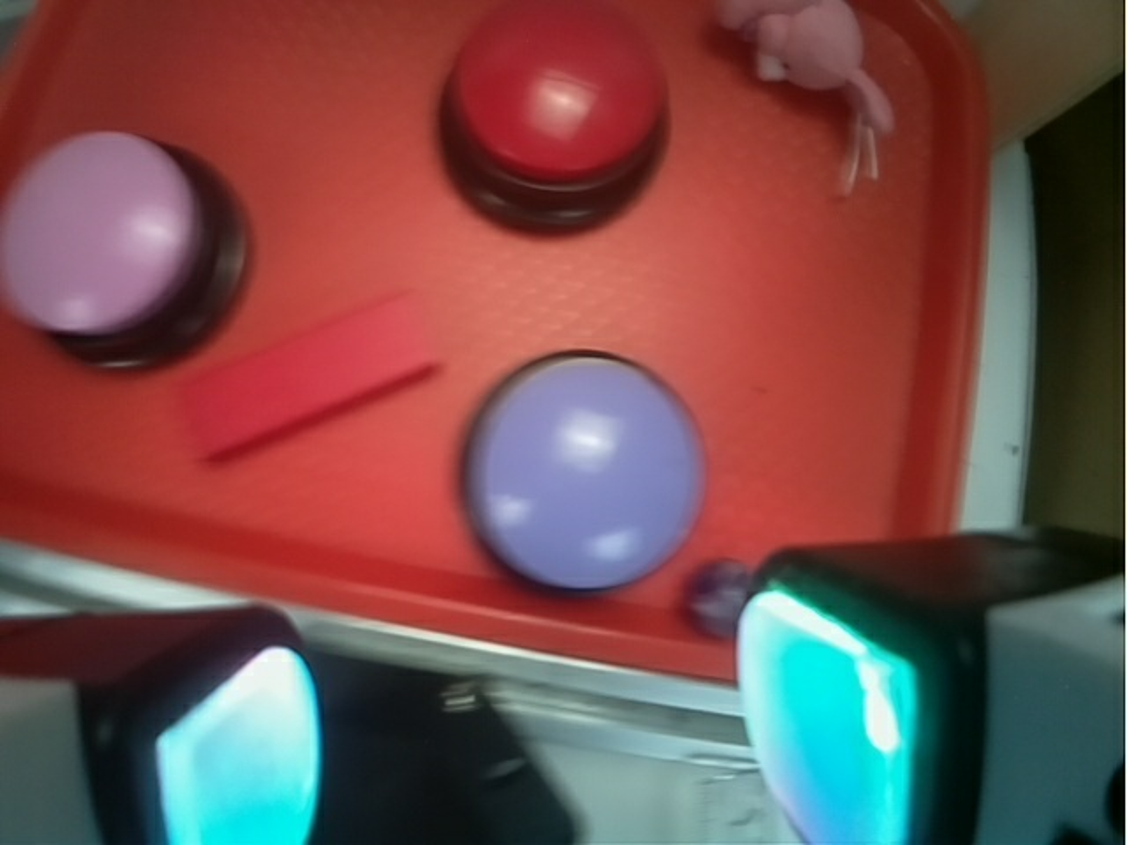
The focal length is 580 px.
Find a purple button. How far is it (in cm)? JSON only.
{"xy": [585, 465], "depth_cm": 18.4}
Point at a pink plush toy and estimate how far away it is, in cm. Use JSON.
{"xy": [807, 43], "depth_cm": 21.7}
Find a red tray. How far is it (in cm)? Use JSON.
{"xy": [807, 317], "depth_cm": 23.1}
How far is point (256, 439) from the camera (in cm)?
20.3
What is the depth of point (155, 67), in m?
0.221
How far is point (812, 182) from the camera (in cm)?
23.6
